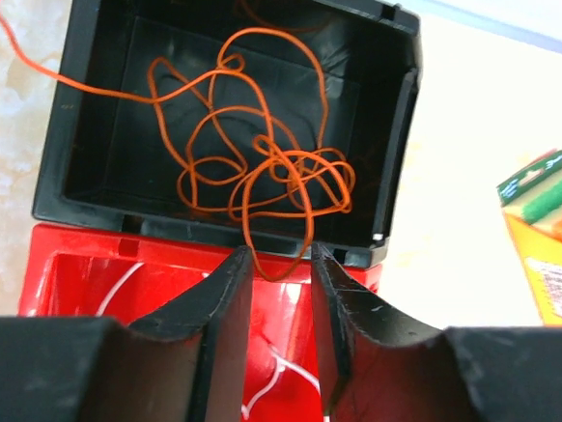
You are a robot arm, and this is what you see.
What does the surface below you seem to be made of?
It looks like it's made of pale, speckled stone.
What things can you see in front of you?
Orange cord, black bin, red bin, white cords, colourful item
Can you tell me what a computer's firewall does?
A firewall filters network traffic to help block unwanted connections.
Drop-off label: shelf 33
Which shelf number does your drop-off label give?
The label says shelf 33.
Pick the nearer of the black bin at 80,128 and the red bin at 80,282.
The black bin.
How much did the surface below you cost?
I can't tell from a photo
